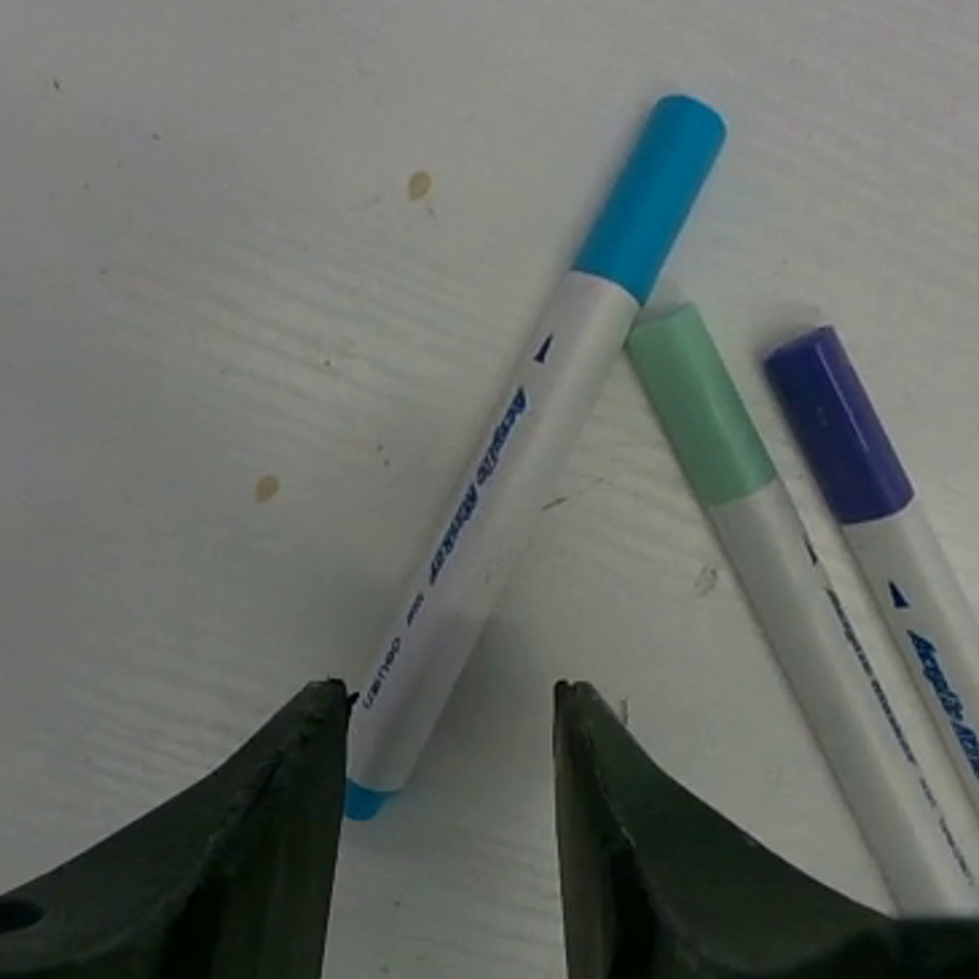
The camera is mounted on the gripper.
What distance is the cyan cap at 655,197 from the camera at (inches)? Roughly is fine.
In camera coordinates, the cyan cap at 655,197 has a depth of 6 in.
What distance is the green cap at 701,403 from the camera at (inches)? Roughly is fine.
In camera coordinates, the green cap at 701,403 has a depth of 6 in.
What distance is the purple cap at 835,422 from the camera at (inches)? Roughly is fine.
In camera coordinates, the purple cap at 835,422 has a depth of 6 in.
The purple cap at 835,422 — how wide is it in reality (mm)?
Side to side, the width of the purple cap at 835,422 is about 12 mm.
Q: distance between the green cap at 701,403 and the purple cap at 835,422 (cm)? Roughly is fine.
As the crow flies, the green cap at 701,403 to the purple cap at 835,422 is 2 cm.
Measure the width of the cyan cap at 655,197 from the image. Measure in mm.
To grasp the cyan cap at 655,197, the gripper must open about 12 mm.
